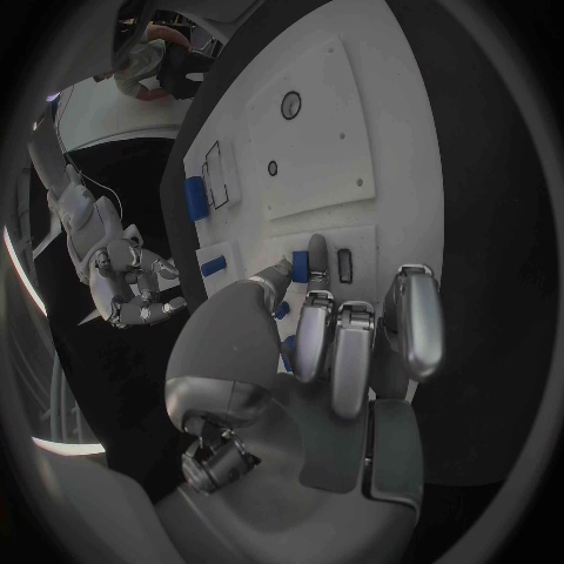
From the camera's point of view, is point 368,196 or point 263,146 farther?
point 263,146

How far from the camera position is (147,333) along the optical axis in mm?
1035

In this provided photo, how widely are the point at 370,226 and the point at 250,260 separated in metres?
0.15

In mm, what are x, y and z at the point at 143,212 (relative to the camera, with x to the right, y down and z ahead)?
(-1191, -485, 1005)

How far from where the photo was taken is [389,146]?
0.257ft

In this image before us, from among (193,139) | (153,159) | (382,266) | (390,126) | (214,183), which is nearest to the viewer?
(390,126)

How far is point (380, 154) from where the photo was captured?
0.08 metres

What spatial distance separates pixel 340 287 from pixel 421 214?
7.7 cm

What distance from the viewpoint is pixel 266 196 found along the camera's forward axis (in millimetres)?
149

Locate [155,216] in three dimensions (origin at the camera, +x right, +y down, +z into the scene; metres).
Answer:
(-1.116, -0.463, 1.087)

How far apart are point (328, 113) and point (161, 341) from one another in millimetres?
1587

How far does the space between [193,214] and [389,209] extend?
262 millimetres

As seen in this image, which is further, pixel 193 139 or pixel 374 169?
pixel 193 139

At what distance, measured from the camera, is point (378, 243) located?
0.10 metres

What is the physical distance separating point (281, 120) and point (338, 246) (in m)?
0.10

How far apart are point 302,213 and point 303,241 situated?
0.02 metres

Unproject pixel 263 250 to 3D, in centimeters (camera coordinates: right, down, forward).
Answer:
(-2.3, -2.9, 17.6)

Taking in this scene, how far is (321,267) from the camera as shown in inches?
4.81

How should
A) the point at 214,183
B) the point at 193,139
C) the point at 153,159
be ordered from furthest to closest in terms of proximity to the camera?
the point at 153,159 → the point at 193,139 → the point at 214,183

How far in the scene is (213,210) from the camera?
23.6 centimetres

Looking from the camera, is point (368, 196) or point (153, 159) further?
point (153, 159)

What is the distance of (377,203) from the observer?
9.7 cm

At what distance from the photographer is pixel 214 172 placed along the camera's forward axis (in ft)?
0.59
